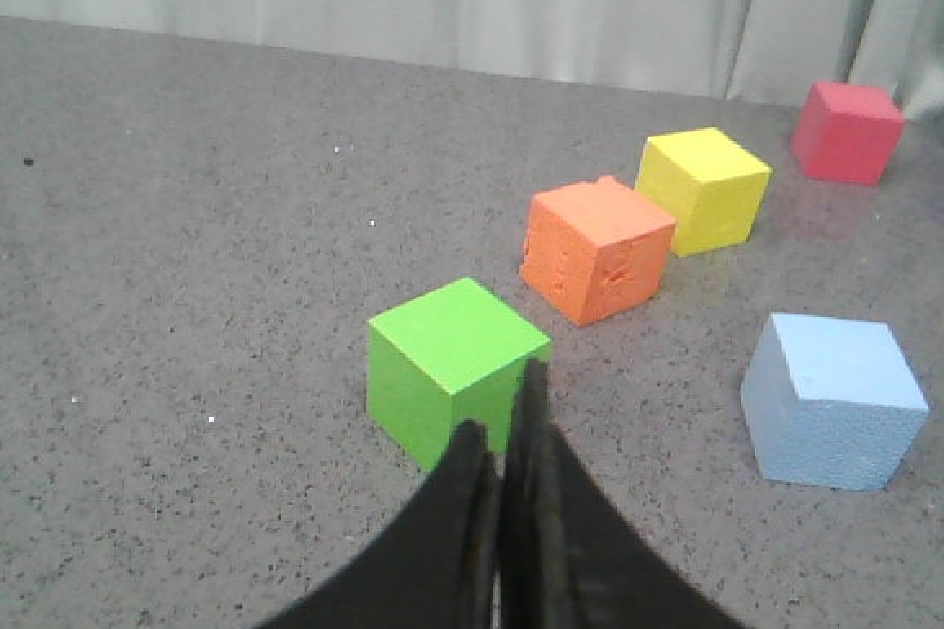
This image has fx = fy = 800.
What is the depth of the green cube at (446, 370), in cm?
37.5
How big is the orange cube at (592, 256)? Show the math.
Real span ≈ 9.3 cm
Edges: (576, 324), (612, 178)
Apparent span = √((612 - 576)² + (324 - 178)²) = 150 px
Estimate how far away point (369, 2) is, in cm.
71.8
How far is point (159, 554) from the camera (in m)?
0.326
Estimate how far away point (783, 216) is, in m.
0.600
